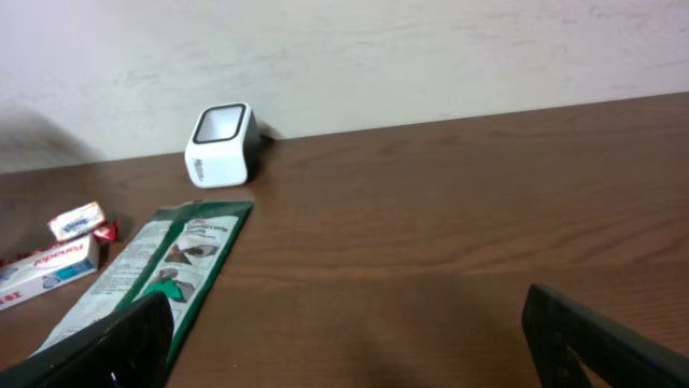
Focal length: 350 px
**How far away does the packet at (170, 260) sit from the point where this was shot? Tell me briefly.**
It's 0.360 metres away.

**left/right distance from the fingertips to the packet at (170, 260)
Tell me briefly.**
Maybe 0.178 metres to the left.

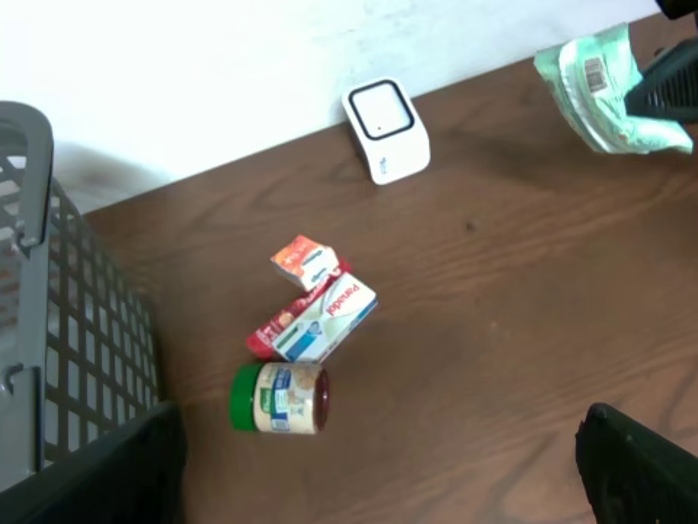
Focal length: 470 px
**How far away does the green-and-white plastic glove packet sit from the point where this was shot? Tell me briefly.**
It's 0.347 metres away.

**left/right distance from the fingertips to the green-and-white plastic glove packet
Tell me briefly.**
Maybe 0.155 metres to the right.

